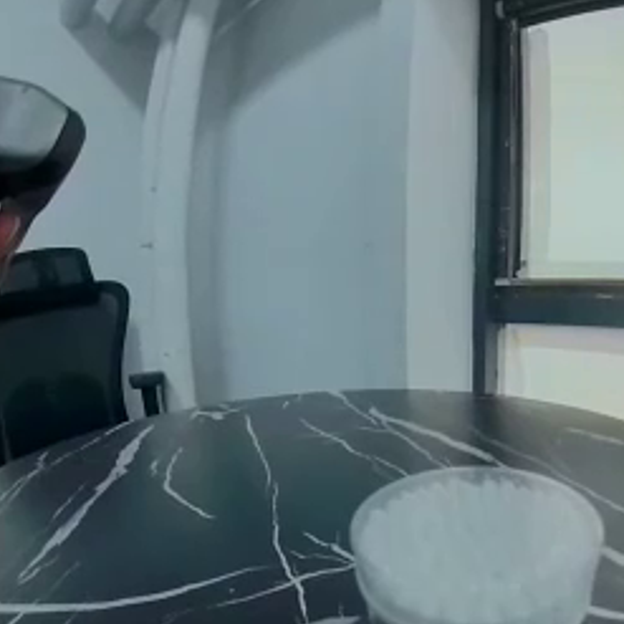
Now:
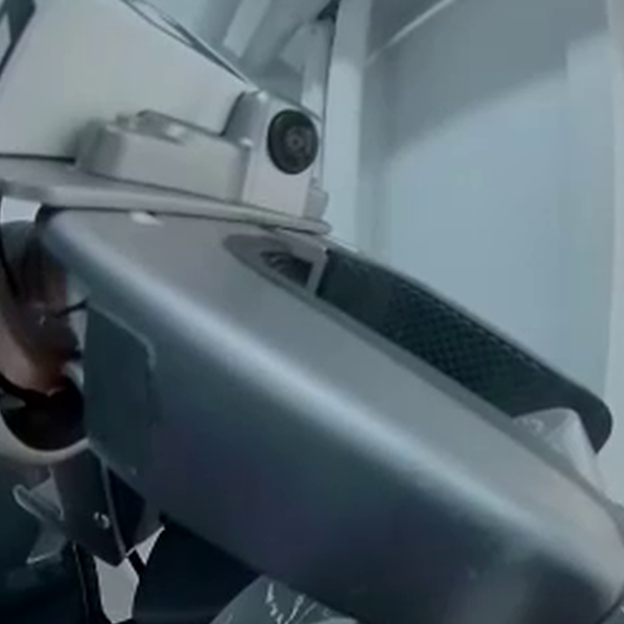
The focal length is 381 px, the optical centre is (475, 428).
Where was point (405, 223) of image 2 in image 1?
[243, 167]
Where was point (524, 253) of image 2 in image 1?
[338, 168]
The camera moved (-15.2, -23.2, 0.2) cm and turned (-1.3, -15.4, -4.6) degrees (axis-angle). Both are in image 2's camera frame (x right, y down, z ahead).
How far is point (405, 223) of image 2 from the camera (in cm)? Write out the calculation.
Match in image 1: (243, 167)
Lens distortion: too large to triangulate
Depth by eye ≈ 97.4 cm
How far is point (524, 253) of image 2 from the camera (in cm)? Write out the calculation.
Match in image 1: (338, 168)
Lens distortion: too large to triangulate
Depth by eye ≈ 73.2 cm
